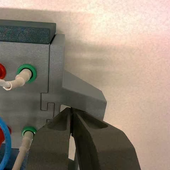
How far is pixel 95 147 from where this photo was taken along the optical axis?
74 millimetres

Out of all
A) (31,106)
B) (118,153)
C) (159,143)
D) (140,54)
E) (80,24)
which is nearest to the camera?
(118,153)

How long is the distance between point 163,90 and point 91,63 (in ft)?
0.351

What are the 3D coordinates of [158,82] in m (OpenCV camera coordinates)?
(0.097, -0.003, 0.218)

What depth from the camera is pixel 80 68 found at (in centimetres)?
19.7

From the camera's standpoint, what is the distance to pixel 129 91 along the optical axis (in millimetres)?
219

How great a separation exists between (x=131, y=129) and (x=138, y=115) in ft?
0.089

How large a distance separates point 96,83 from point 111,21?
0.260 feet

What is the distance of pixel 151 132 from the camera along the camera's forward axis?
25.5 cm

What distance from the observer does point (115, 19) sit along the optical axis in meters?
0.176

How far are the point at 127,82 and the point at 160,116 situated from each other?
7.9 cm

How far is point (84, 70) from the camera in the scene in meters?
0.199

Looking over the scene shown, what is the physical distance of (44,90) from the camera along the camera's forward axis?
121mm

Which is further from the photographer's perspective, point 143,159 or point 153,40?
point 143,159

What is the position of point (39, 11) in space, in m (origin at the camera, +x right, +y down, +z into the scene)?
(-0.051, -0.082, 0.163)

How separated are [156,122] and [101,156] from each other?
0.202 meters

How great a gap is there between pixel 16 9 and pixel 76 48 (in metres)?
0.082

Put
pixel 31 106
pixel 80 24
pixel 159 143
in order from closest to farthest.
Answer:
pixel 31 106
pixel 80 24
pixel 159 143

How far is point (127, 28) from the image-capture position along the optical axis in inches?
7.20

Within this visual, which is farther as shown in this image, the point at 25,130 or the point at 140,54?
the point at 140,54

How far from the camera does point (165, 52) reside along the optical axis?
0.201m

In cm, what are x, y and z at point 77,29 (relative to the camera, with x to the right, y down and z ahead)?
(-1.0, -6.5, 17.6)

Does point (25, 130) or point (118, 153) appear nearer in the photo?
point (118, 153)
